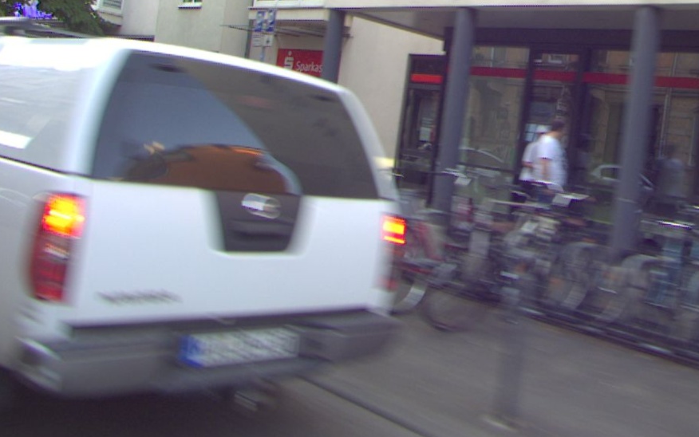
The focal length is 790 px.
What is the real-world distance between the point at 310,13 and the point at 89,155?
16304 mm

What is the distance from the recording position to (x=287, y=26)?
20.5 meters

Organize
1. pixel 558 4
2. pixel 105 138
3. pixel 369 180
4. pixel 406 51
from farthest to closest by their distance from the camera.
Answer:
1. pixel 406 51
2. pixel 558 4
3. pixel 369 180
4. pixel 105 138

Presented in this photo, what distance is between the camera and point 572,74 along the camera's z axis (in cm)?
1199

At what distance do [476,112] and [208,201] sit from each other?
12075 millimetres

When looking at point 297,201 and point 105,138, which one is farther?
point 297,201

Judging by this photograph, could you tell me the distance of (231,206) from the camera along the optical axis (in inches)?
135

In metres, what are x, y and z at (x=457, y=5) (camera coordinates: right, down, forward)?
(1.60, -3.06, 11.52)

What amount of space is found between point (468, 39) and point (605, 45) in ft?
6.96

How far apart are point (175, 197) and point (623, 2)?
25.3ft

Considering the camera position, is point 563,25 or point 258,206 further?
point 563,25

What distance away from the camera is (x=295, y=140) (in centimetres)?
427

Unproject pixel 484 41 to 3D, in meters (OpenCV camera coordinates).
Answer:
(2.32, -2.94, 13.35)

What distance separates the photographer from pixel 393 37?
17.8 m

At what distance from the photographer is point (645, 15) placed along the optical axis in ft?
29.8

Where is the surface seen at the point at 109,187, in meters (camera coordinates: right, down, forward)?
(-0.86, -0.12, 3.14)

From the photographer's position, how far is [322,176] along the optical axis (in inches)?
148

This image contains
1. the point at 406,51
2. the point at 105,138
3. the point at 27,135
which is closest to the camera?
the point at 105,138

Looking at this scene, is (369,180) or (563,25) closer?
(369,180)

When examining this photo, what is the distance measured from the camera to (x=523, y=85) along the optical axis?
1409 cm

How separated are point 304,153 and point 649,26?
21.1 feet

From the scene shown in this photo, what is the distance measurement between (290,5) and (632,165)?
12.3 m

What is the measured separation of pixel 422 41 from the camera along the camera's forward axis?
17.0 metres
